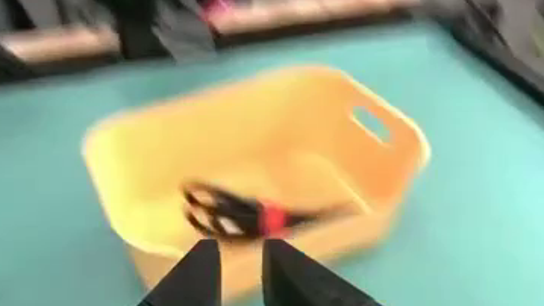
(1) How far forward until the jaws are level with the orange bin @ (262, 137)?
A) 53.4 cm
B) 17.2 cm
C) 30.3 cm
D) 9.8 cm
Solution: C
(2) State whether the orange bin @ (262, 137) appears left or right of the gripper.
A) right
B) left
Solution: A
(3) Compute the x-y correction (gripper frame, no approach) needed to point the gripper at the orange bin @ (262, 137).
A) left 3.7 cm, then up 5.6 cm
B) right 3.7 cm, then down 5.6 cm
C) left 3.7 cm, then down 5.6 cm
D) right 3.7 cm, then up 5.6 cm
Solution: B
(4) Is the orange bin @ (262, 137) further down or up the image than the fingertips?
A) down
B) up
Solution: B
